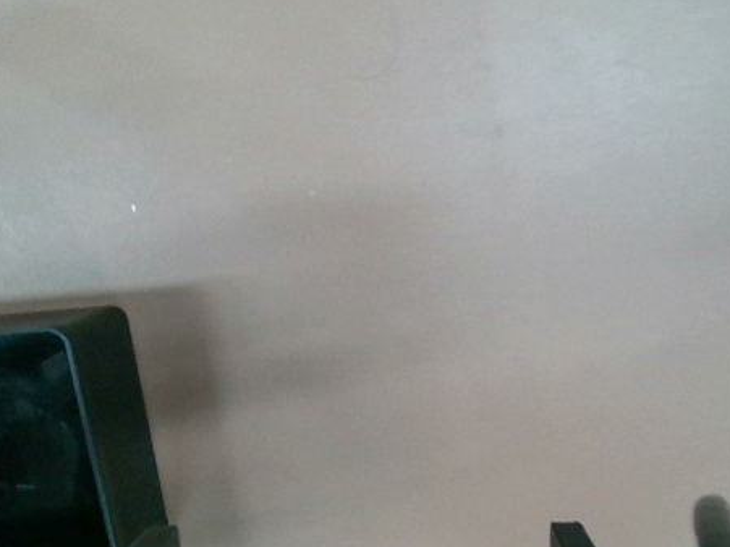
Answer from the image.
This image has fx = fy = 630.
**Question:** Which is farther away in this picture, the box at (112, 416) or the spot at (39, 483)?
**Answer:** The spot at (39, 483).

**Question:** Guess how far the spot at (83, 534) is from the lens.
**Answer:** 55.0 centimetres.

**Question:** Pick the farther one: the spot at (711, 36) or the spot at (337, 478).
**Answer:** The spot at (337, 478).

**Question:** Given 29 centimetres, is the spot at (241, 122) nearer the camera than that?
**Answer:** No.

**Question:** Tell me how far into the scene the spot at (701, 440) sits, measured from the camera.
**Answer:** 49.2 centimetres.

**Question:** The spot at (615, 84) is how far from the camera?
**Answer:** 45.2 centimetres.

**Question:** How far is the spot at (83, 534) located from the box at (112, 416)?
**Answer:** 16.6 centimetres.

